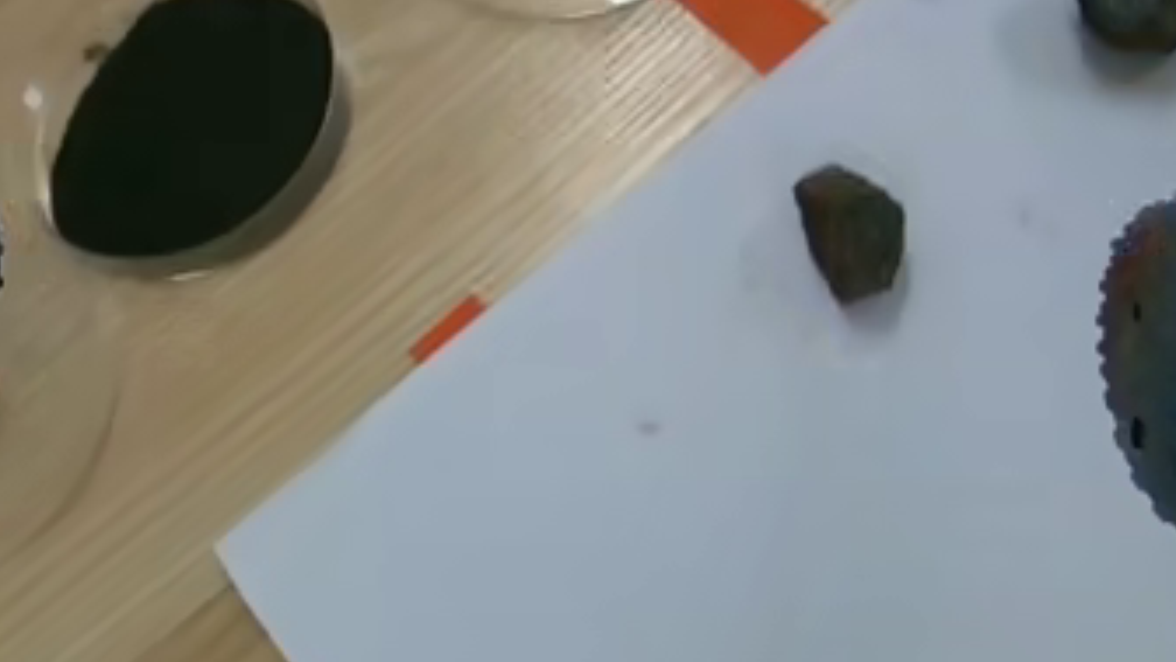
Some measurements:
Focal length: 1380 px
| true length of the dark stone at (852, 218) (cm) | 2.7 |
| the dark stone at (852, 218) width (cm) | 1.8 |
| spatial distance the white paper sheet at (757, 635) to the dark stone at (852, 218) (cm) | 8.3 |
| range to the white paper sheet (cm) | 26.5 |
